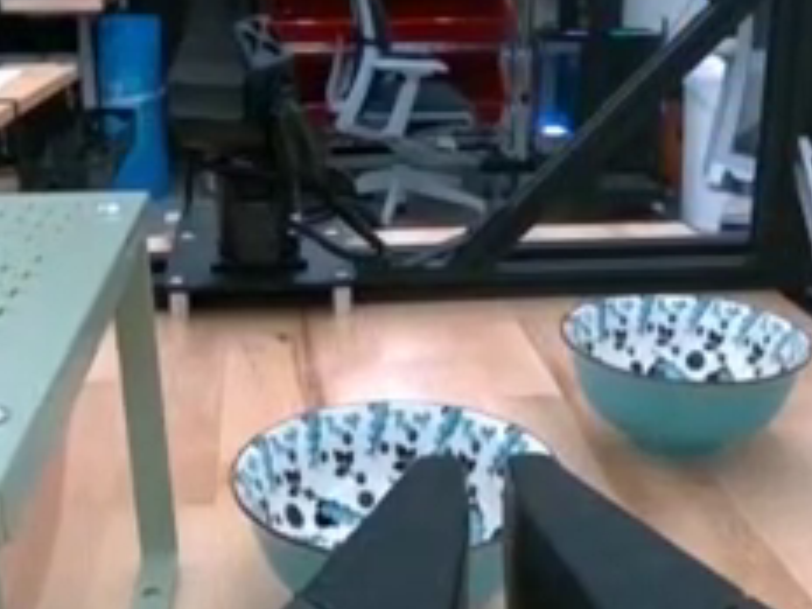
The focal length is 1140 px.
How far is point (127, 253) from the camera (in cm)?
35.4
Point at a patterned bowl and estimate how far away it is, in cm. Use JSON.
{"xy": [694, 397], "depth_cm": 49.5}
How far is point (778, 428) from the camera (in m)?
0.579
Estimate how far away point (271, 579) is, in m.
0.449
